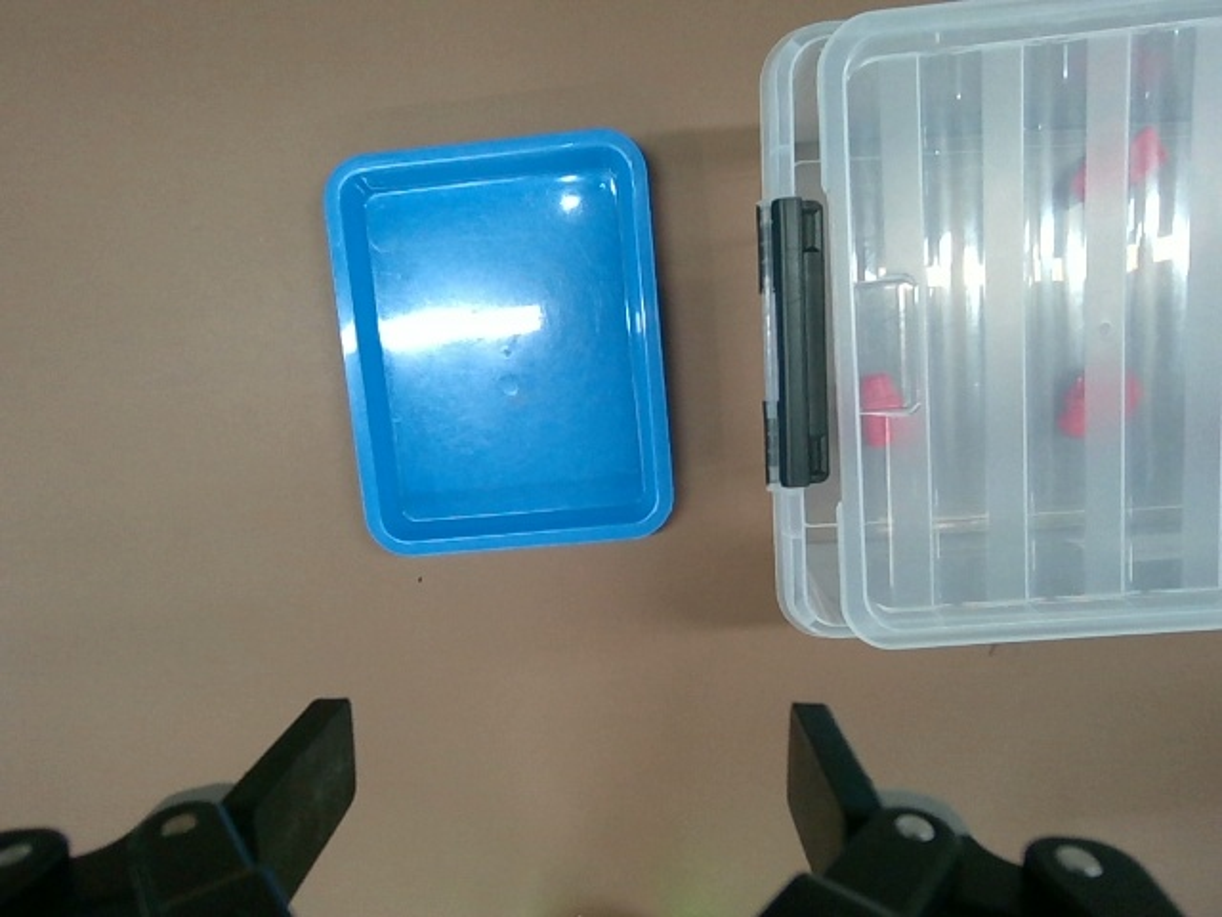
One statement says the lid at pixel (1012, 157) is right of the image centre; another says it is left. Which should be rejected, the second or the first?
The second
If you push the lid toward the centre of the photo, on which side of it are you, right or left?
Right
